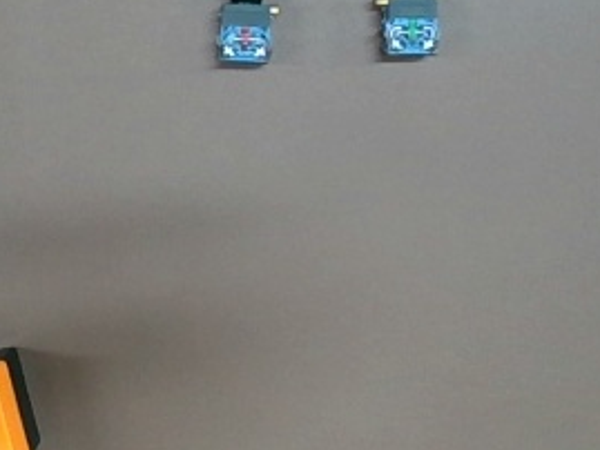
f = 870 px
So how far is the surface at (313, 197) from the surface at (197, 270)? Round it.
Roughly 10 centimetres.
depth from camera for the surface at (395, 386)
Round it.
Roughly 65 centimetres.
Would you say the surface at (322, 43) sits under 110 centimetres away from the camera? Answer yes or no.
Yes.
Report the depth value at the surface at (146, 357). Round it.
Roughly 63 centimetres.
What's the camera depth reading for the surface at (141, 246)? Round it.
Roughly 61 centimetres.
